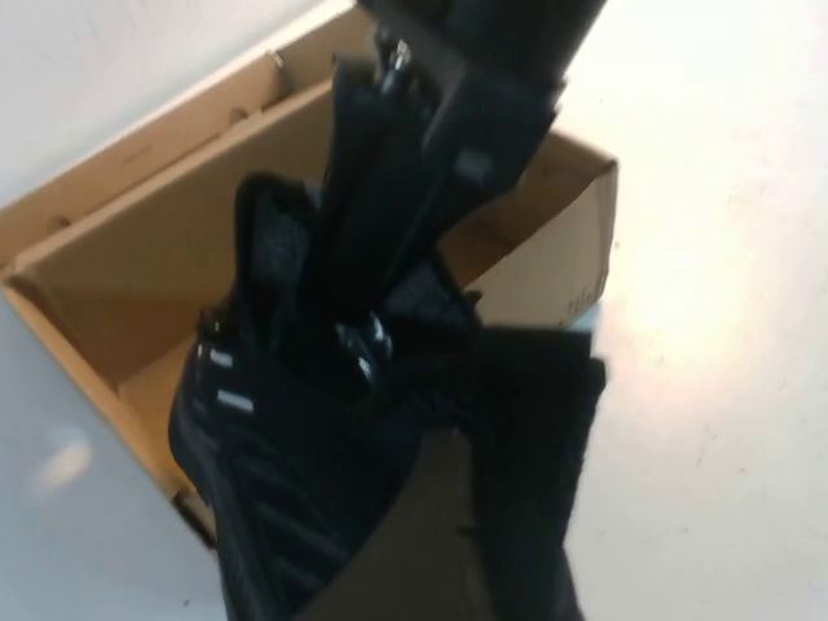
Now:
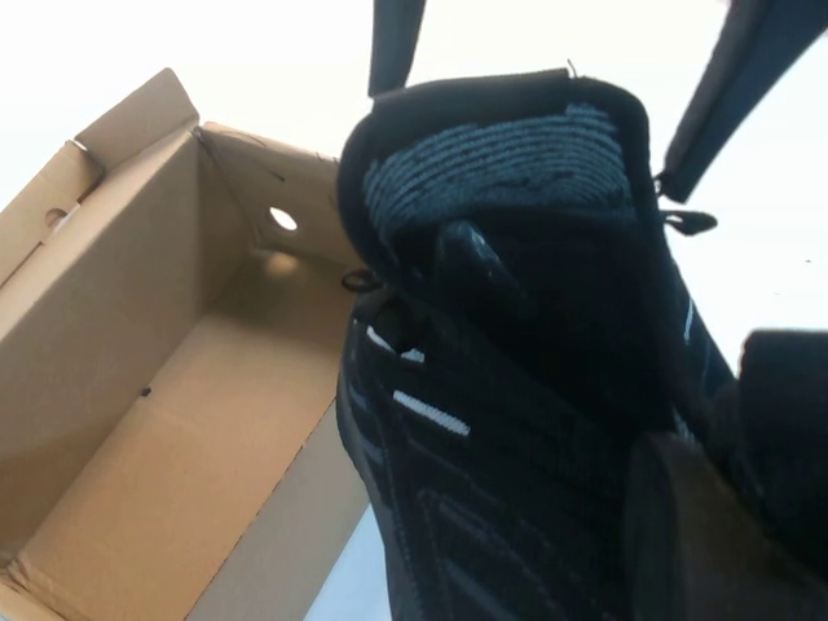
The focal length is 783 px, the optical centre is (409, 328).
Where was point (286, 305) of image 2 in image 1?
hidden
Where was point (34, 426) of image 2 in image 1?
[166, 275]
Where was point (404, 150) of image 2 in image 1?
moved
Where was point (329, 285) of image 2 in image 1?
[462, 240]
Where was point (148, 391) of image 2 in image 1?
hidden
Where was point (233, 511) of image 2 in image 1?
hidden
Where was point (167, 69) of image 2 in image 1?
out of view
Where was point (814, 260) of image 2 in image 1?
out of view
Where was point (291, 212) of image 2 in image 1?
hidden
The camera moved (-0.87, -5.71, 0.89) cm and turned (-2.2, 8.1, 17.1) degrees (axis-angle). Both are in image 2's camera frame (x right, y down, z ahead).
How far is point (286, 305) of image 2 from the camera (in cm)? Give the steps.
Match in image 1: hidden, so can't triangulate
Estimated depth ≈ 61.3 cm
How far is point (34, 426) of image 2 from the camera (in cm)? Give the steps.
Match in image 1: (166, 275)
Lens distortion: small
Corrected for the turn = (166, 275) rotated by (2.2, -8.1, -17.1) degrees = (29, 337)
Disparity in y = 337 - 426 = -89 px
Pixels from centre = 337 - 328 = 9 px
Depth = (focal length · move down - pixels from centre · move ahead) / disparity = (783 · (-5.71) - 9 · 0.89) / (-89) = (-4470.93 - 8.01) / (-89) = -4478.94 / (-89) = 50.3 cm
